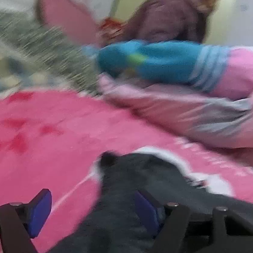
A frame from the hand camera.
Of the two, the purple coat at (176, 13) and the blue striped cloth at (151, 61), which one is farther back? That's the purple coat.
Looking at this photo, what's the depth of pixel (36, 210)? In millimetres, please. Around 97 millimetres.
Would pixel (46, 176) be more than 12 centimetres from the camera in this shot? yes
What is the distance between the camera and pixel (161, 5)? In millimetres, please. Depth: 784 millimetres.
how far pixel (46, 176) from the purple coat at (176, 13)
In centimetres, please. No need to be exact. Looks like 80 centimetres.
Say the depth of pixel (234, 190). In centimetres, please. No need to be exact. Close to 38 centimetres.
